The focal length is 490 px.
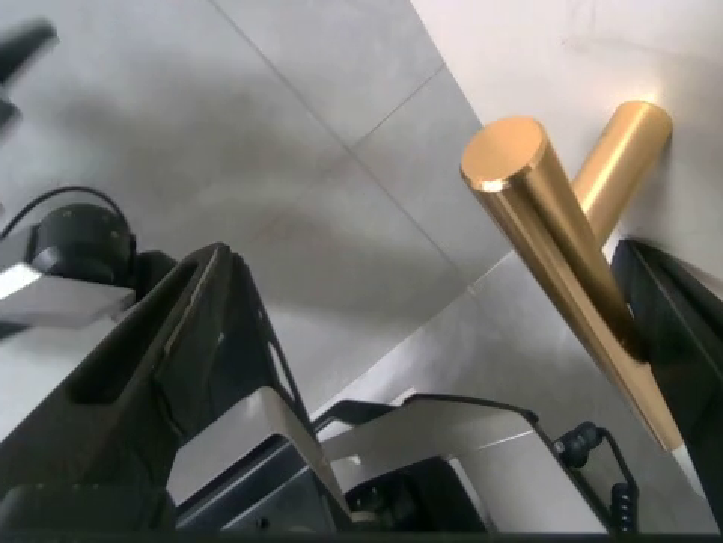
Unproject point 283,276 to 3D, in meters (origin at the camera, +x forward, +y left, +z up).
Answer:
(0.785, 0.120, -0.008)

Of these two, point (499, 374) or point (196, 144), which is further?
point (499, 374)

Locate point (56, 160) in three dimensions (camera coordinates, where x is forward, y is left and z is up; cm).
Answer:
(57.0, 34.1, 12.4)

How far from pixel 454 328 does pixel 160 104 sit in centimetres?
60.3

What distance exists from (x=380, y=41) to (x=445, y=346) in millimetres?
542

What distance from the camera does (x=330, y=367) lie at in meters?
0.974

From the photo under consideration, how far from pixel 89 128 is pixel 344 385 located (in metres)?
0.659

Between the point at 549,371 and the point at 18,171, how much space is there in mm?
753

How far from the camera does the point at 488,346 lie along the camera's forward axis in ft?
2.777

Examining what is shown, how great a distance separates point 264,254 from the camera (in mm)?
741

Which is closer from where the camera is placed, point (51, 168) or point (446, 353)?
point (51, 168)

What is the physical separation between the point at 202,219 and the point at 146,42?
0.231m

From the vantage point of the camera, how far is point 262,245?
0.728 meters

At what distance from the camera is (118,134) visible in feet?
1.857

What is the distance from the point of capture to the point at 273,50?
539 millimetres

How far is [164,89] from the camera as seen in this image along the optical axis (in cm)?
54.1

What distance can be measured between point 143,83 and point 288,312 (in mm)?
427

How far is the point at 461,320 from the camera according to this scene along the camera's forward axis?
906 mm

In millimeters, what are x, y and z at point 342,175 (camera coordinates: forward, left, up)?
(677, 25, 130)

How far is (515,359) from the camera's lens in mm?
807

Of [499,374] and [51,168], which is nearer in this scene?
[51,168]
